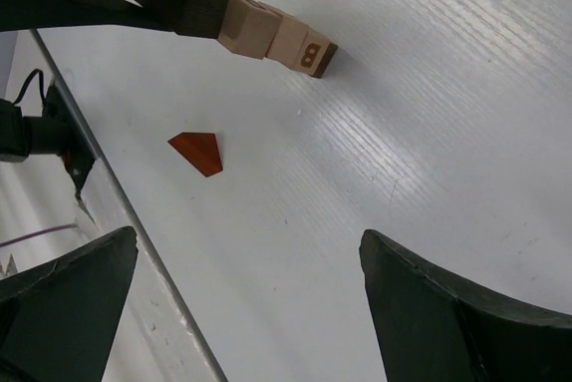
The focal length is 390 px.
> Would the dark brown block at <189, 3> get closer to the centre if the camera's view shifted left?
yes
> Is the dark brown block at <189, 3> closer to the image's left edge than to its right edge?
yes
